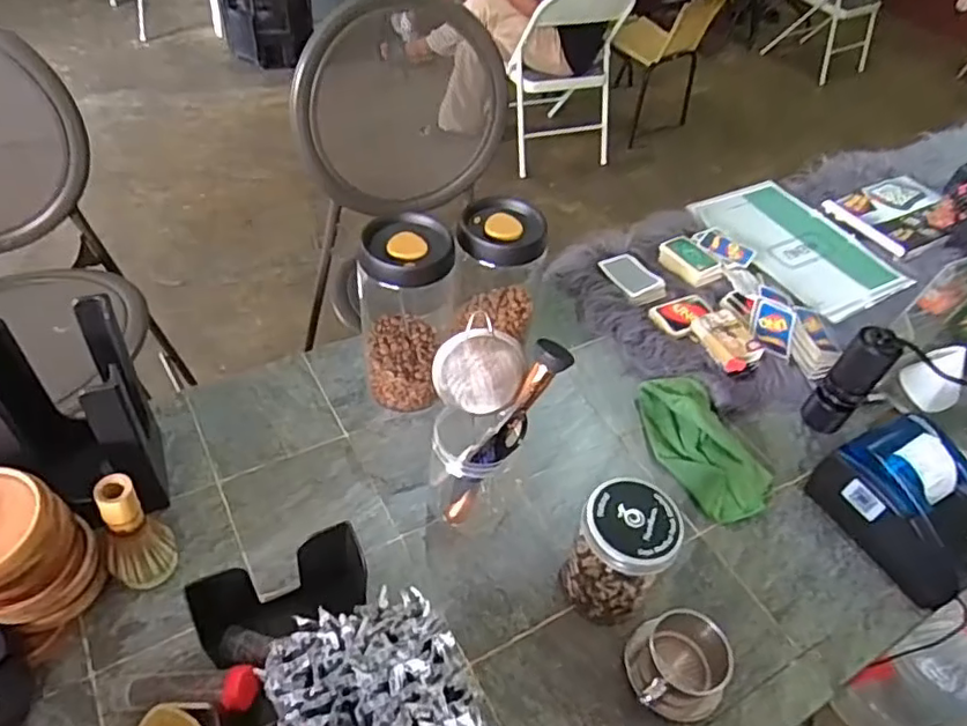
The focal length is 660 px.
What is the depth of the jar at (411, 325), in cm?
76.1
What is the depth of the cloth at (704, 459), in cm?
80.0
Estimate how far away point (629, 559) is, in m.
0.60
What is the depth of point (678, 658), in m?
0.59
